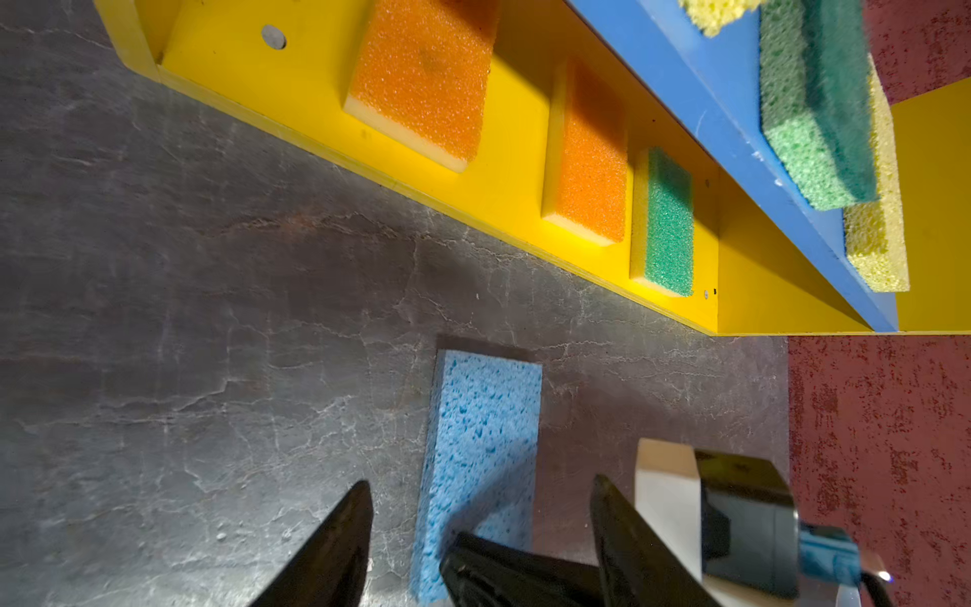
Input: What left-right shift would put the TCP in line with the blue sponge near (483, 420)?
Output: Right 3mm
Input: How far ahead of the fingertips is the blue sponge near (483, 420), measured along the gripper's pointing direction?
Output: 88mm
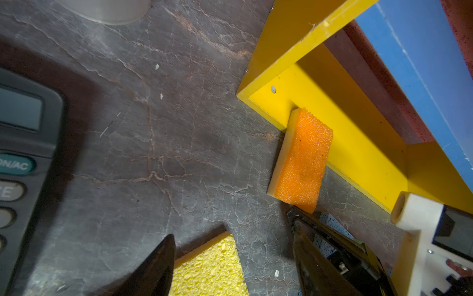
Input: What left-right shift would put the TCP in line with the yellow sponge near (209, 269)?
Output: Left 22mm
Input: How far ahead of the fingertips is the yellow sponge near (209, 269), measured along the gripper's pointing direction?
Output: 28mm
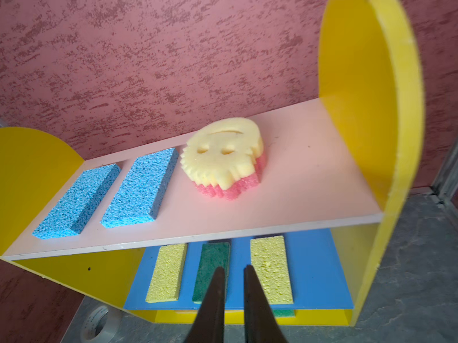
Input: What left-right shift would put the TCP in line with the round yellow smiley-face sponge near (224, 157)?
Output: Left 5mm
Input: How far ahead of the fingertips is the flat rectangular sponges near (141, 187), measured along the gripper's pointing direction?
Output: 166mm
